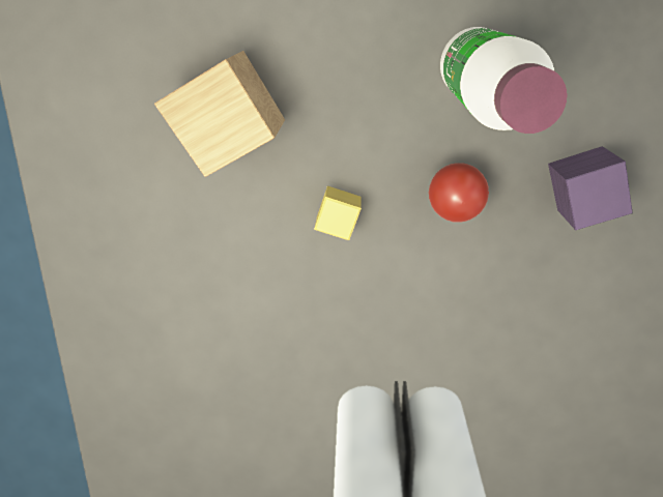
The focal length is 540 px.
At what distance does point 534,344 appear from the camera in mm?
467

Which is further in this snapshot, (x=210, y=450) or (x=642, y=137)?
(x=210, y=450)

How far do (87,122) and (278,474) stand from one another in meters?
0.374

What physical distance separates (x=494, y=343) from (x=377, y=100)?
23.4cm

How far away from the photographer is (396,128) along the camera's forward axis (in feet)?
1.288

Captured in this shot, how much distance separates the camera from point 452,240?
16.87 inches

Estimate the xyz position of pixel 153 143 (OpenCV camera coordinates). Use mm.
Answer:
(-132, -78, 407)

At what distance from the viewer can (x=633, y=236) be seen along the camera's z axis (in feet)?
1.375

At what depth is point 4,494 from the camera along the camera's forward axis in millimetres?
1773

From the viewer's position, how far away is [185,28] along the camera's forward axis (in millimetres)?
371

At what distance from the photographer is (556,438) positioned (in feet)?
1.680

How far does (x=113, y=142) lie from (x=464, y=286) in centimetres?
29.6

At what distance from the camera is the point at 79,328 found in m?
0.483

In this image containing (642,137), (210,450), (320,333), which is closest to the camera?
(642,137)

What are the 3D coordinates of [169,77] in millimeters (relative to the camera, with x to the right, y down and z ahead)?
(-114, -121, 386)

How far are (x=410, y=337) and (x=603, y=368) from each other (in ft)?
0.579

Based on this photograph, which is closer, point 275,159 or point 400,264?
point 275,159
